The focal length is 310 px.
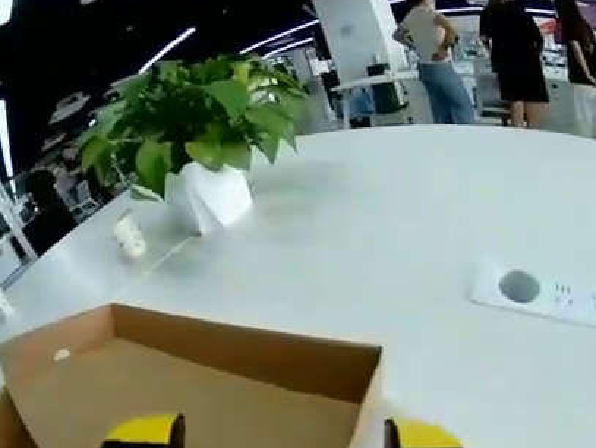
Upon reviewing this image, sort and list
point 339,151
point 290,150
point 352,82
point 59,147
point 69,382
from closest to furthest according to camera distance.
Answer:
point 69,382
point 339,151
point 290,150
point 352,82
point 59,147

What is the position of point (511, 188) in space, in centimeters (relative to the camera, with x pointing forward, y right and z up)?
(36.8, 30.6, 6.5)

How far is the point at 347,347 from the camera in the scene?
0.170m

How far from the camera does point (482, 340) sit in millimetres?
191

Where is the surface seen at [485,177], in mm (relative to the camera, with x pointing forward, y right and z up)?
(413, 288, 82)

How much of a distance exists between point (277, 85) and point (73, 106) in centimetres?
628.6

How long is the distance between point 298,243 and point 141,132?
0.888 ft

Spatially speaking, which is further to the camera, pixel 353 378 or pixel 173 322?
pixel 173 322

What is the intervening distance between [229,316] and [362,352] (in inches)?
7.04

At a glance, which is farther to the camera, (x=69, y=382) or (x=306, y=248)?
(x=306, y=248)

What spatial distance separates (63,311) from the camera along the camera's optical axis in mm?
457

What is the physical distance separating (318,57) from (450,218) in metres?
6.011

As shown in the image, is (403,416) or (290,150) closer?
(403,416)

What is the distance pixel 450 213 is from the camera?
1.166ft

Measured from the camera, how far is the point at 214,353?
0.735 ft

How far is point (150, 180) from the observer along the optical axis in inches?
13.78

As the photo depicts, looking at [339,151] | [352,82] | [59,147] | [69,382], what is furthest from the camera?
[59,147]

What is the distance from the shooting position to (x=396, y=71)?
452.2cm

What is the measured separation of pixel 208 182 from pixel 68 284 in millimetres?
458

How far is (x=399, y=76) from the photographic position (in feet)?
9.449

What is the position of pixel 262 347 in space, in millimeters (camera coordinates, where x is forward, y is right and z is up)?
(200, -24, -85)

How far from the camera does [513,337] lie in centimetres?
18.2

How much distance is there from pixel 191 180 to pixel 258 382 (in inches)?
13.35
